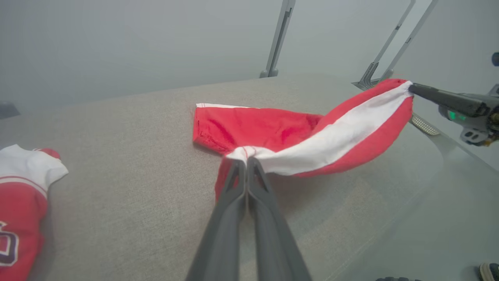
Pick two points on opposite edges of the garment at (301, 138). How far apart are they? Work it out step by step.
Real size ≈ 27.5 cm
Edges: (213, 150), (403, 126)
Size in the image = √((403 − 213)² + (150 − 126)²) = 192 px
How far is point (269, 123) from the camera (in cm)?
41.0
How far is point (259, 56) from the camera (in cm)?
85.7
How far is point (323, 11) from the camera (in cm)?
86.9
